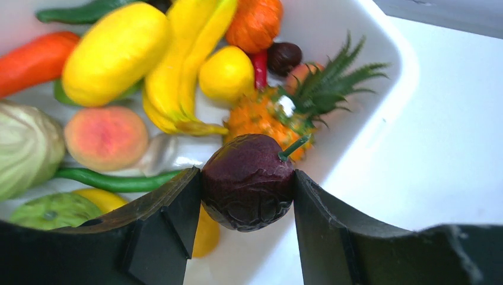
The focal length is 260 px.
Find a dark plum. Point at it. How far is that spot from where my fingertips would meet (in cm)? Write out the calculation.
Where the fingertips would meet: pixel (246, 174), depth ≈ 14.9 cm
Dark plum: pixel (248, 170), depth ≈ 12.6 cm
Forward = object depth - fingertip depth = 12.6 - 14.9 = -2.3 cm
Right of the fingertips ≈ 0.2 cm
Down from the fingertips ≈ -0.4 cm
Total distance = √(forward² + right² + down²) = √((-2.3)² + 0.2² + (-0.4)²) = 2.3 cm
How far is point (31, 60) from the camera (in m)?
0.225
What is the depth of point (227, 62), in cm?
29.0
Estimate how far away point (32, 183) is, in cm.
24.1
